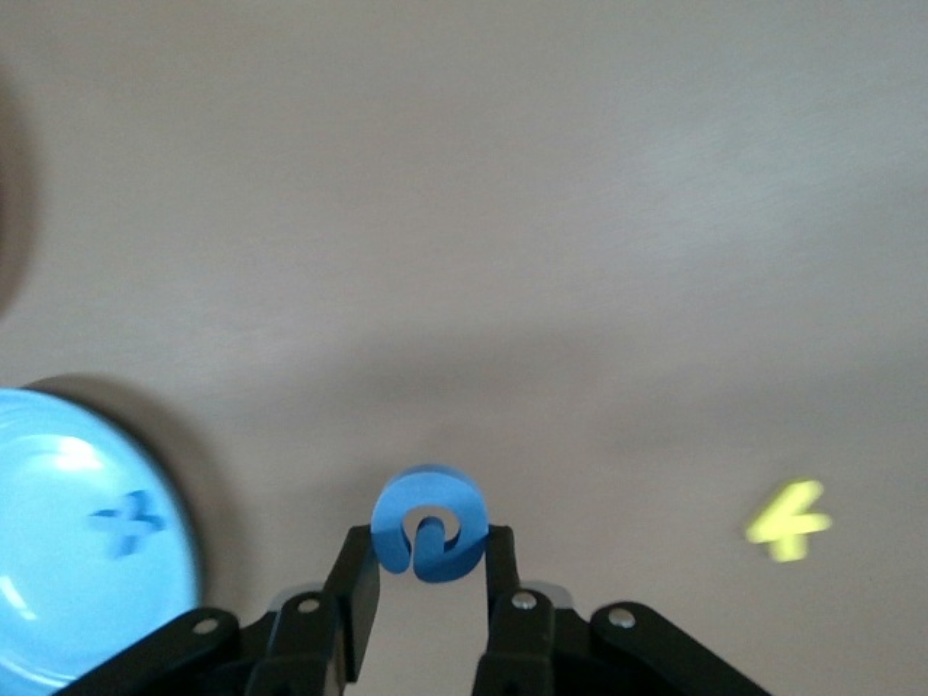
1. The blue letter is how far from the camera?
Around 5.7 in
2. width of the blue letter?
Around 1.2 in
